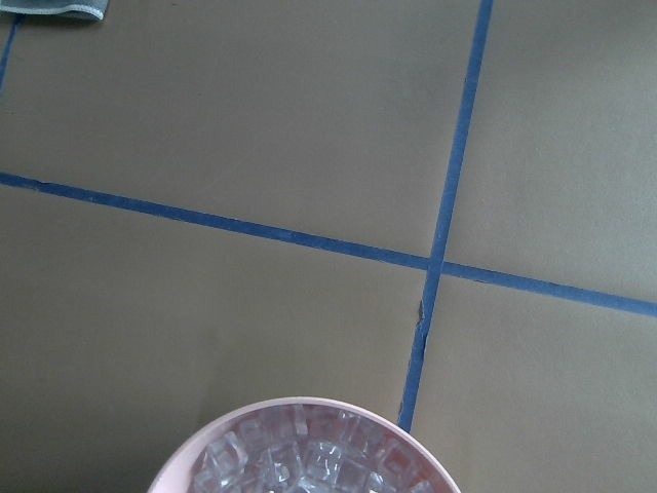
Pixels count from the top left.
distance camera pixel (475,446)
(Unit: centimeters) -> 35.2 cm.
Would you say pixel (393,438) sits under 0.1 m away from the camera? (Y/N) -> N.
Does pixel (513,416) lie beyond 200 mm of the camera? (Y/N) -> Y.
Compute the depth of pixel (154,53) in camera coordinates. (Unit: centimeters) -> 41.1 cm.
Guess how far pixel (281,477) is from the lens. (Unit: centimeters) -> 30.2 cm.
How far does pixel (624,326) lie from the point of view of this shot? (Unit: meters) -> 0.352 m.
